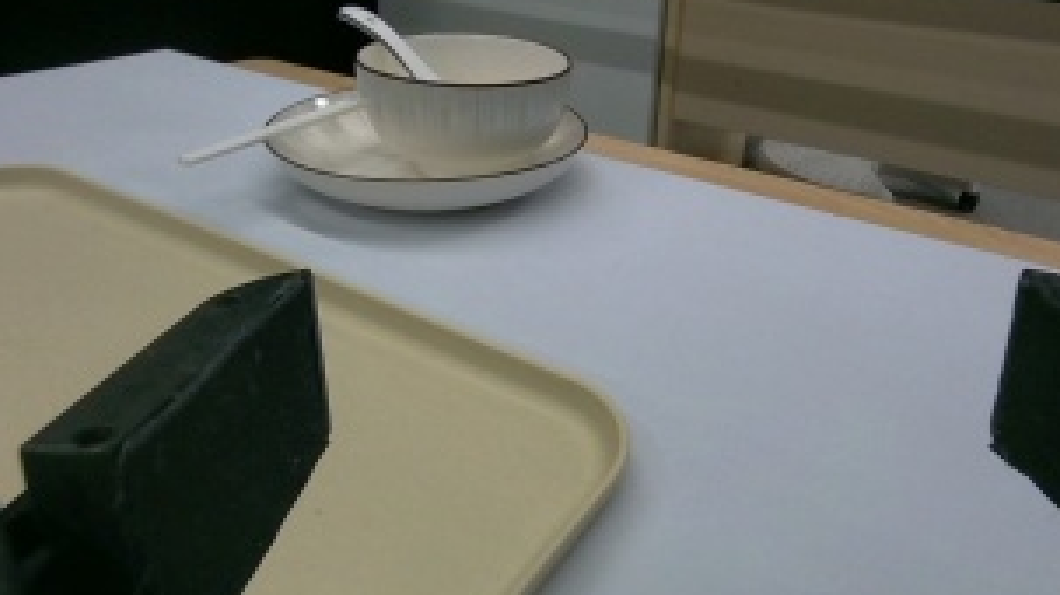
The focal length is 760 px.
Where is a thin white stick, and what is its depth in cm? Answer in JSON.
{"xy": [341, 106], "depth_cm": 43.9}
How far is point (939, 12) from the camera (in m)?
1.225
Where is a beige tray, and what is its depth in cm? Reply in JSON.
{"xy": [26, 274], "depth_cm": 31.5}
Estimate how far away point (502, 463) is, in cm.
23.3
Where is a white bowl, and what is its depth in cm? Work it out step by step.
Pixel: (474, 117)
Opposite edges: (365, 99), (564, 99)
Size in pixels = 564 − 365 = 199 px
True size ≈ 10.0 cm
Distance from the camera = focal length × true size / size in pixels = 760 × 10.0 / 199 = 38.2 cm
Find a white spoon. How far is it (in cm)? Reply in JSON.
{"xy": [362, 19], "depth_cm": 42.8}
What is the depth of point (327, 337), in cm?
28.7
